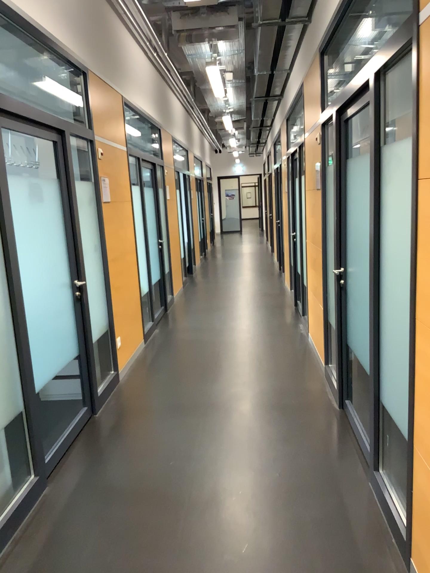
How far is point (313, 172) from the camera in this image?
3.91m

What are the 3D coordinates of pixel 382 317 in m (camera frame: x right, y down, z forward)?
(0.77, 0.17, 2.18)

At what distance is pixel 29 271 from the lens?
3.88m

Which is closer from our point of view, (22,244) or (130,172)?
(22,244)

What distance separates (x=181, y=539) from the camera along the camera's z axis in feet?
7.33

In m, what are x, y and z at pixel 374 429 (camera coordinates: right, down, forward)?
(0.99, 0.93, 2.98)

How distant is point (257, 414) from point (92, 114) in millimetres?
2748

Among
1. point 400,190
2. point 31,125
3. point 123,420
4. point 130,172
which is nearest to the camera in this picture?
point 400,190

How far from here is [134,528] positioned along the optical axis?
2.32 meters

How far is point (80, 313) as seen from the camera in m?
3.53

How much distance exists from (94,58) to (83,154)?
3.08 ft

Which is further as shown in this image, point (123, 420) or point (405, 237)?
point (123, 420)

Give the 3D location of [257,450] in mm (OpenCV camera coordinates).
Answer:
(267, 1042, 2943)

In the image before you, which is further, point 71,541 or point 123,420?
point 123,420

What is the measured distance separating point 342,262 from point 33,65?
3.18 meters

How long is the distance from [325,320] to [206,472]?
1834mm

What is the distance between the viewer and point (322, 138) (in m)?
3.73

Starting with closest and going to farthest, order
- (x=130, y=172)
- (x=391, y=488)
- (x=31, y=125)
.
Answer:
(x=391, y=488) < (x=31, y=125) < (x=130, y=172)

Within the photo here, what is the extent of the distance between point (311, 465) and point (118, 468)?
3.70 ft

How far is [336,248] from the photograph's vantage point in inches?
151

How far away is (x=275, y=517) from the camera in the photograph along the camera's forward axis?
234 cm

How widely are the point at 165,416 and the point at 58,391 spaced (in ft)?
3.12

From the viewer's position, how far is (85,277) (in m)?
3.63
